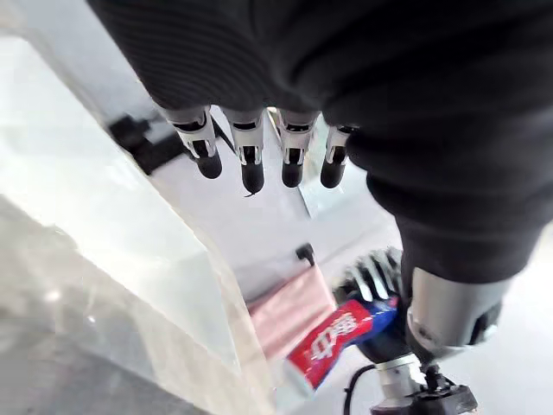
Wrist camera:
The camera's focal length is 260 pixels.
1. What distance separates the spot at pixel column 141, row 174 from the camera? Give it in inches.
18.2 inches.
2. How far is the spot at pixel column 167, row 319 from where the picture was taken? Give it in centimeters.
23.9 centimeters.
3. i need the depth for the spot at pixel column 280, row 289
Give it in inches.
33.1 inches.
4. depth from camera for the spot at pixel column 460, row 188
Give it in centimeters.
7.0 centimeters.
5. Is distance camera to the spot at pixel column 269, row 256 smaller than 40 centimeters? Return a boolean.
False
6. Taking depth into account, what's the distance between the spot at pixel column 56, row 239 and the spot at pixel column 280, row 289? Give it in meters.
0.716 meters.
